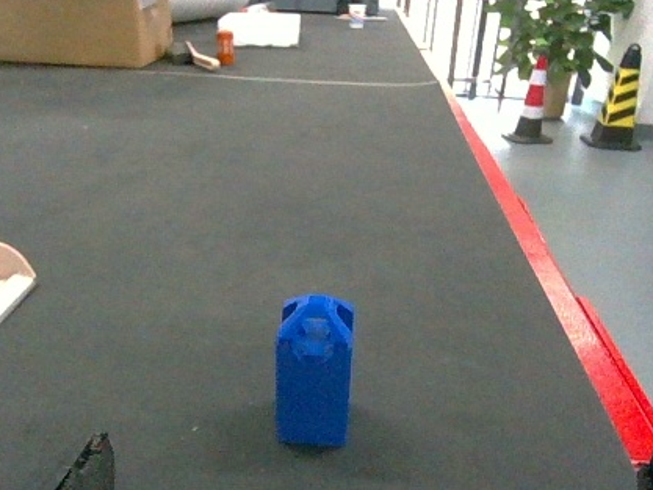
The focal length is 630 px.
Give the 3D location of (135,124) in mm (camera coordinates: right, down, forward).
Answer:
(-331, -208, 1092)

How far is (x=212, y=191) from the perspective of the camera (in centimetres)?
82.2

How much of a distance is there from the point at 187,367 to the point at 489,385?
22.6 centimetres

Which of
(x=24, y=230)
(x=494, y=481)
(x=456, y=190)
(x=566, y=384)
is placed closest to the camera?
(x=494, y=481)

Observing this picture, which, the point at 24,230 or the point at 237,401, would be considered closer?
the point at 237,401

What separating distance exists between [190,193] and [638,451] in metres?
0.60

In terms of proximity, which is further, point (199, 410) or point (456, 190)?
point (456, 190)

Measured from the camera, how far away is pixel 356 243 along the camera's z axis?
0.69m

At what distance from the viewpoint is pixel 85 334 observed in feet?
1.65

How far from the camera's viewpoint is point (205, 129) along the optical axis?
1091mm

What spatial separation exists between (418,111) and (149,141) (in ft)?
1.75

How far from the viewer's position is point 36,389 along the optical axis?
0.43 meters

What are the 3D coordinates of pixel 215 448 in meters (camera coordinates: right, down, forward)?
(-0.070, 0.129, 0.387)

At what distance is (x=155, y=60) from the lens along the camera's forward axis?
65.23 inches

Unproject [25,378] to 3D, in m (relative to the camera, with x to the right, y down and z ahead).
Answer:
(-0.221, 0.098, 0.445)

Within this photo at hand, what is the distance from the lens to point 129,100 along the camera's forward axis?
1.25m

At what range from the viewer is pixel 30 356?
1.549 ft

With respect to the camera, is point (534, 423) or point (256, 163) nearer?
point (534, 423)

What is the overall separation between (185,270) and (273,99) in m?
0.77

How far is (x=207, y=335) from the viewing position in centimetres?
50.8

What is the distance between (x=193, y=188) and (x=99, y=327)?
1.149 feet

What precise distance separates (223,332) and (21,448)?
0.590 ft

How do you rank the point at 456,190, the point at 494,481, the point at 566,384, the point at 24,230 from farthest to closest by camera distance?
the point at 456,190 > the point at 24,230 > the point at 566,384 > the point at 494,481
